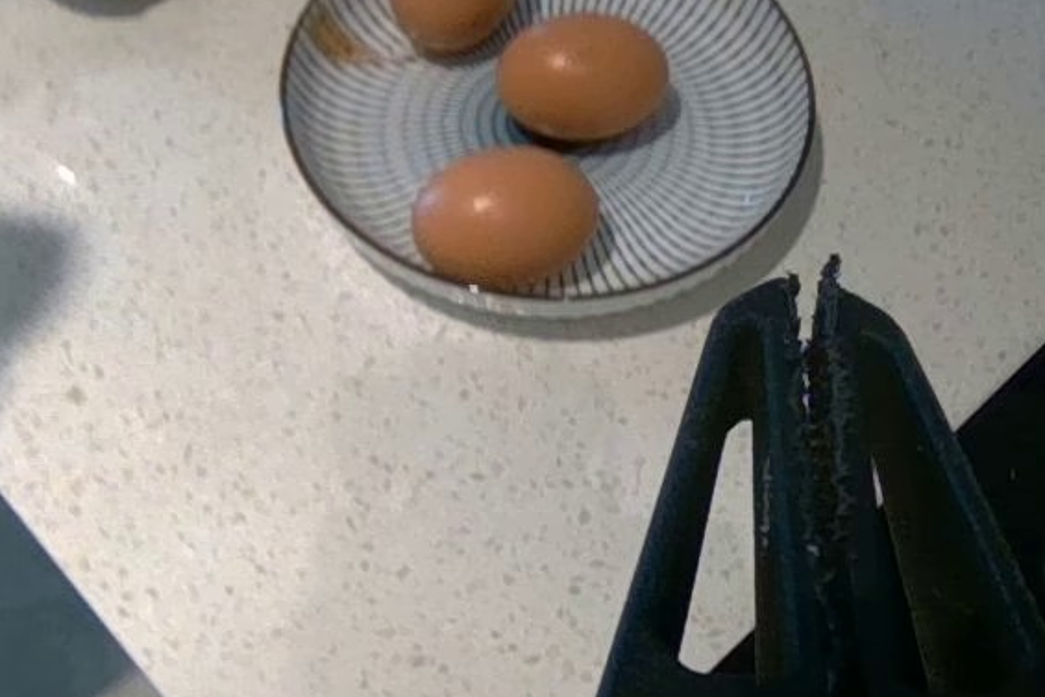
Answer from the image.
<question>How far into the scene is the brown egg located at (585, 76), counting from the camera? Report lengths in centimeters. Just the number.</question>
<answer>39.3</answer>
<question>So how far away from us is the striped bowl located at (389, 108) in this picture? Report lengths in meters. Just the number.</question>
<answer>0.423</answer>
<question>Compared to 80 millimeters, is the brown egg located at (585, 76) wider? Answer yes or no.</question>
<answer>No</answer>
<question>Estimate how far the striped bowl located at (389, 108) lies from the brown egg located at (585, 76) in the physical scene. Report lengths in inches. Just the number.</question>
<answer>3.1</answer>
